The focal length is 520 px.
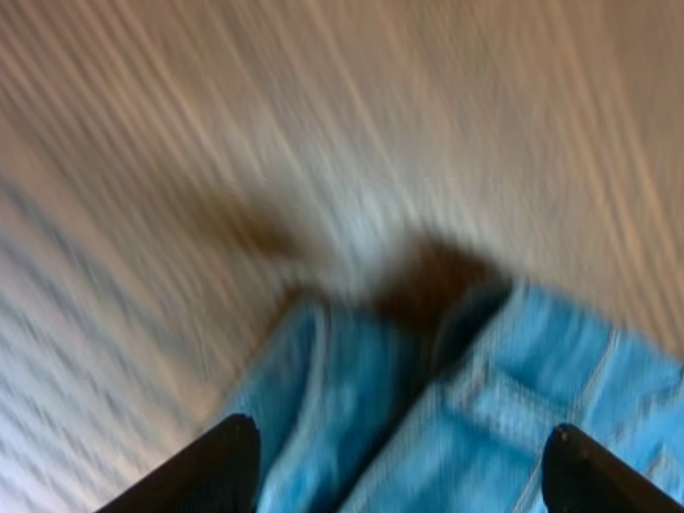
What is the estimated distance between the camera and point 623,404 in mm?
192

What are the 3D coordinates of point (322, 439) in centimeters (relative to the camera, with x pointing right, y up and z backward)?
(-0.6, -5.6, -16.0)

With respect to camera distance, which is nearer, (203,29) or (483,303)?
(203,29)

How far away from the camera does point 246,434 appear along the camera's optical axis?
9.1 centimetres

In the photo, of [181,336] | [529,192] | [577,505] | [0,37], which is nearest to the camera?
[577,505]

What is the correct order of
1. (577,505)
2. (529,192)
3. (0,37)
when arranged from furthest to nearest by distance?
(529,192) > (0,37) > (577,505)

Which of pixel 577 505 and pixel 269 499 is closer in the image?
pixel 577 505

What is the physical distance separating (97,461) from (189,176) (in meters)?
0.080

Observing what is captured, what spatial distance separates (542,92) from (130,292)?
13.4 centimetres

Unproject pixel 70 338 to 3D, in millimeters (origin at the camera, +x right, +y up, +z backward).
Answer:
(-67, -20, -137)

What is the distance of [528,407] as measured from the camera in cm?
17.4

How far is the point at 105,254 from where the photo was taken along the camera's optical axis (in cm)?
13.5

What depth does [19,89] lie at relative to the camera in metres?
0.124

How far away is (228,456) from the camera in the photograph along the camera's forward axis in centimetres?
8.3

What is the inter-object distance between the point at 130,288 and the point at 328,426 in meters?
0.070

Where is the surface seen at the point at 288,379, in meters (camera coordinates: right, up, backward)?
(-0.015, -0.036, -0.154)

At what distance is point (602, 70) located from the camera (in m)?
0.163

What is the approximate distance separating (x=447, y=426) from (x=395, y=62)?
0.115 metres

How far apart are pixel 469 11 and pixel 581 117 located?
0.172 ft

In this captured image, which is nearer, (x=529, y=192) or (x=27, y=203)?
(x=27, y=203)

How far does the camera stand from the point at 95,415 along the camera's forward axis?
0.465 ft

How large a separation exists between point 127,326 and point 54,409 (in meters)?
0.027

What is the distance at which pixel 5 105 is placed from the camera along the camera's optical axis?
0.407 ft
